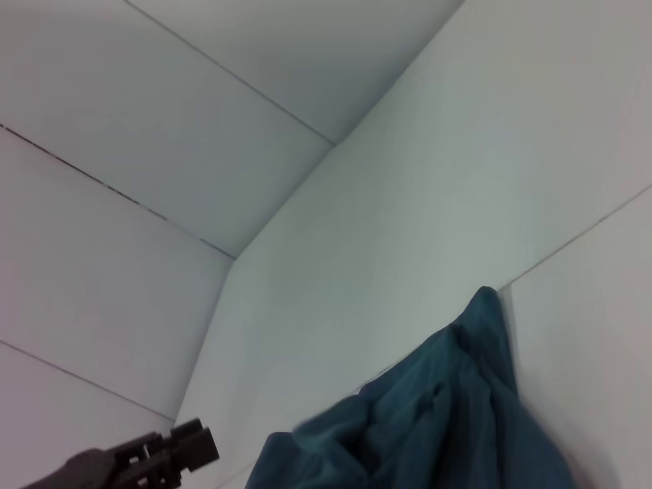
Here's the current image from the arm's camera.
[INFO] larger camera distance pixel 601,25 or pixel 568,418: pixel 601,25
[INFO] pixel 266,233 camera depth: 1232 millimeters
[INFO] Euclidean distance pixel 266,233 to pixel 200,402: 372 millimeters
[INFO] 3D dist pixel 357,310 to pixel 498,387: 285 millimeters
